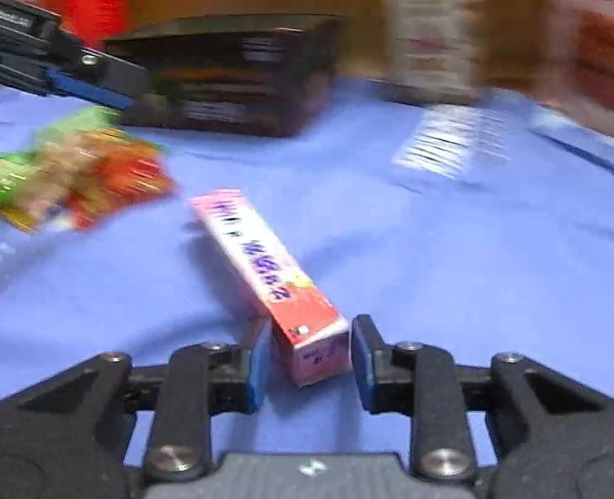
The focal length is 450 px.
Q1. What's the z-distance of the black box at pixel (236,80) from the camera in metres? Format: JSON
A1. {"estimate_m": 0.331}

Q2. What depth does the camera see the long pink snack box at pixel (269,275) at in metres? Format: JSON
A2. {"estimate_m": 0.158}

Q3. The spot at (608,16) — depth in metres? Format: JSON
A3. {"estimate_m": 0.270}

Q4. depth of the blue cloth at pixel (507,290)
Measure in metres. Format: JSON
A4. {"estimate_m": 0.200}

